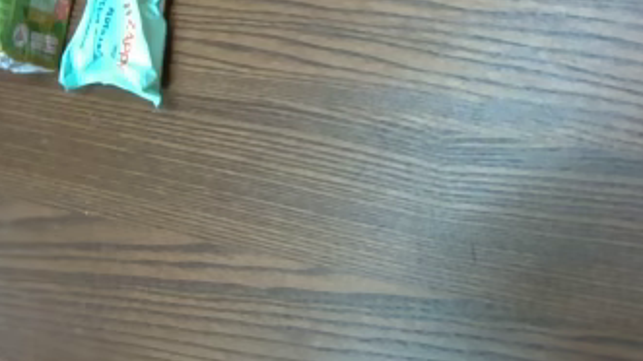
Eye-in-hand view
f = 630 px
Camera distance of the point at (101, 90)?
416 millimeters.
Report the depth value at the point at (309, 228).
377 millimeters.
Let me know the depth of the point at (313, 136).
374 millimeters.
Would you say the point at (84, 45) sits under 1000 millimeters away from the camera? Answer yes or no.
Yes.
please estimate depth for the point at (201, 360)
402 millimeters.
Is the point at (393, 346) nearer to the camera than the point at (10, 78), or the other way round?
The point at (393, 346).
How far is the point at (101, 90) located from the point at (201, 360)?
190 millimeters.
